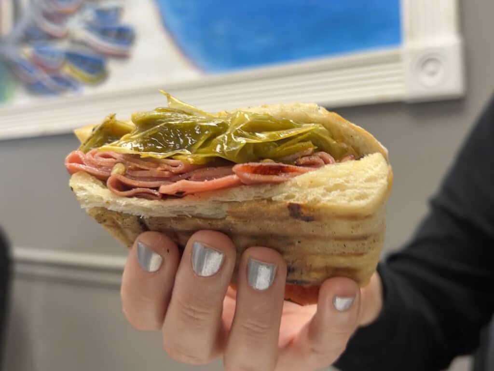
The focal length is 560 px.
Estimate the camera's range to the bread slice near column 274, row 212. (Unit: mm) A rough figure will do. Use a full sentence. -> Relative to the camera, the bread slice near column 274, row 212 sits at a depth of 191 mm.
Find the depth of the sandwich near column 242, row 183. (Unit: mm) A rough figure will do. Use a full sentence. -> The sandwich near column 242, row 183 has a depth from the camera of 186 mm.
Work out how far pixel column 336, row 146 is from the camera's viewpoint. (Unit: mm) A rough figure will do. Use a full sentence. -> Pixel column 336, row 146 is at a depth of 206 mm.
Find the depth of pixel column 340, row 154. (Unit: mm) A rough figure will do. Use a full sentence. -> Pixel column 340, row 154 lies at roughly 208 mm from the camera.
